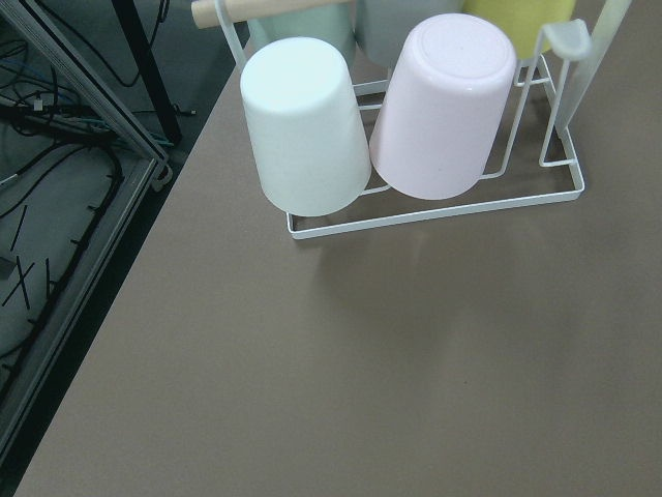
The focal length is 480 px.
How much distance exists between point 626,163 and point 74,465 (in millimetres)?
475

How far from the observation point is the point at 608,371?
32.6 centimetres

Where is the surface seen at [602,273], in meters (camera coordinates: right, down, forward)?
(0.196, 0.016, 0.348)

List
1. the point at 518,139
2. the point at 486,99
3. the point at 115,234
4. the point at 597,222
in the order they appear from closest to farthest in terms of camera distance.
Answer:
1. the point at 486,99
2. the point at 597,222
3. the point at 518,139
4. the point at 115,234

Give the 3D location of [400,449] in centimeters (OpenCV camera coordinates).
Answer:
(4.7, 13.5, 32.7)

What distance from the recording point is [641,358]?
32.6 centimetres

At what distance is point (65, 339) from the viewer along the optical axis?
1.19m

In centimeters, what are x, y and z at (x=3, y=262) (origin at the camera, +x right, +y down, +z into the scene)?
(-85.9, 2.9, 125.6)

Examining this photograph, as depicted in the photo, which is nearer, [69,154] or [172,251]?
[172,251]

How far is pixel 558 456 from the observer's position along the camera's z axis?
31.3 centimetres

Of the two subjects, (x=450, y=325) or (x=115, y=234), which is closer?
(x=450, y=325)

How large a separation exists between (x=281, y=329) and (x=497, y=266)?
0.553 ft

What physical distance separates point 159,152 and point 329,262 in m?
1.09

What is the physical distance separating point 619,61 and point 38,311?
129.5cm

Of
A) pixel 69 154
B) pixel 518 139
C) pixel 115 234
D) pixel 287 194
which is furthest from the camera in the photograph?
pixel 69 154

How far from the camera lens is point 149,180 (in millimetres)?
1323

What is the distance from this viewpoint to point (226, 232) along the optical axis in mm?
398

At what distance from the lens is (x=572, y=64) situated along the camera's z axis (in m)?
0.41

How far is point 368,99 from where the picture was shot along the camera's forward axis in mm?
424

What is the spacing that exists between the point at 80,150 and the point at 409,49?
134.6 cm

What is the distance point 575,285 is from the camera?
1.142ft

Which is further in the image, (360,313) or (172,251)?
(172,251)

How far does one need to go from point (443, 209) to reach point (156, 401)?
0.852 ft
